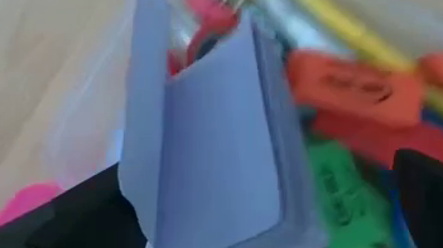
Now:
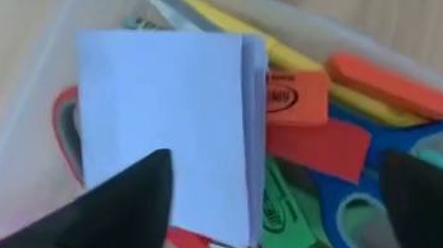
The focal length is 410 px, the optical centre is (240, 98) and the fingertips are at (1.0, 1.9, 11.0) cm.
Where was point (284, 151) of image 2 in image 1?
[366, 147]
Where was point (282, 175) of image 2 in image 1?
[357, 170]
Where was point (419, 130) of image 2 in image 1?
out of view
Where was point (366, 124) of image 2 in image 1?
out of view
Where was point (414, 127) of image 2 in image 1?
out of view
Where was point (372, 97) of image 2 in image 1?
out of view
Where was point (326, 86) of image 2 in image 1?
[419, 85]
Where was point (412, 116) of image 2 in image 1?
out of view
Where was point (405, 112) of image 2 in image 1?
out of view
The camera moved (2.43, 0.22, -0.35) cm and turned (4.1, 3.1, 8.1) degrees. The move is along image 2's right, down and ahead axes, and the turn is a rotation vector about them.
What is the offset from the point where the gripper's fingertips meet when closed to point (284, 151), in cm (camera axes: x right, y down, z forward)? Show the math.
In image 1: (366, 147)
Lens distortion: small
Without the rotation = (366, 147) rotated by (-4.1, -3.1, -8.1) degrees = (351, 159)
Disparity in x = 351 - 284 = 67 px
Pixels from centre = 351 - 240 = 111 px
Depth = (focal length * move right - pixels from centre * move ahead) / disparity = (410 * 2.43 - 111 * (-0.35)) / 67 = (996.3 - (-38.85)) / 67 = 1035.15 / 67 = 15.5 cm
Right of the camera = (x - centre x) * depth / focal length = (284 - 240) * 15.5 / 410 = 1.7 cm
Down from the camera = (y - centre y) * depth / focal length = (151 - 98) * 15.5 / 410 = 2.0 cm
From the fingertips = (right, down, depth) - fingertips = (1.7, 2.0, 15.5) - (1.0, 1.9, 11.0) = (0.7, 0.1, 4.5) cm
Is that point where the fingertips would close? no
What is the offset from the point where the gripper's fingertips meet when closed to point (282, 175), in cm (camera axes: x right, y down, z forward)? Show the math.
In image 1: (357, 170)
Lens distortion: small
Without the rotation = (357, 170) rotated by (-4.1, -3.1, -8.1) degrees = (346, 184)
Disparity in x = 346 - 282 = 64 px
Pixels from centre = 346 - 240 = 106 px
Depth = (focal length * move right - pixels from centre * move ahead) / disparity = (410 * 2.43 - 106 * (-0.35)) / 64 = (996.3 - (-37.1)) / 64 = 1033.4 / 64 = 16.1 cm
Right of the camera = (x - centre x) * depth / focal length = (282 - 240) * 16.1 / 410 = 1.6 cm
Down from the camera = (y - centre y) * depth / focal length = (175 - 98) * 16.1 / 410 = 3.0 cm
From the fingertips = (right, down, depth) - fingertips = (1.6, 3.0, 16.1) - (1.0, 1.9, 11.0) = (0.6, 1.1, 5.1) cm
Is that point where the fingertips would close? no
